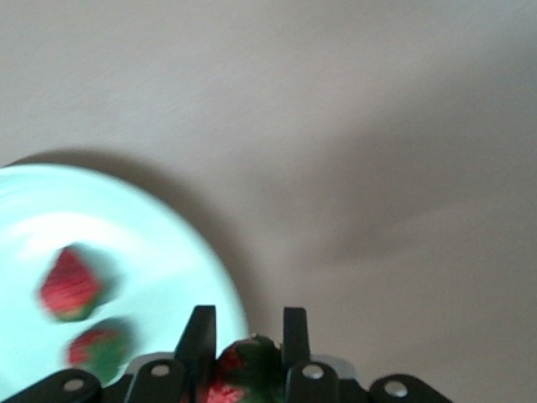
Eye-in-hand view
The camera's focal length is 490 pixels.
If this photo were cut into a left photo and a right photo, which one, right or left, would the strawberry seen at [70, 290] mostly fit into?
Left
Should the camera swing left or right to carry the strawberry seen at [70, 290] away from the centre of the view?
Right
